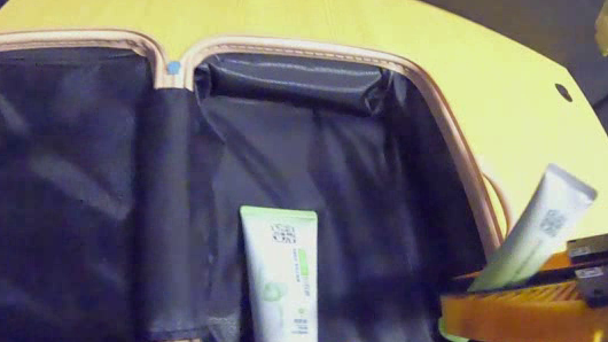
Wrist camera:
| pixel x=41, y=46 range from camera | 24 cm |
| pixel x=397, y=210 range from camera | 29 cm |
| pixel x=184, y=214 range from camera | 21 cm |
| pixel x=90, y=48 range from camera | 26 cm |
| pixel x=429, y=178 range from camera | 29 cm |
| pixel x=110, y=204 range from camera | 22 cm |
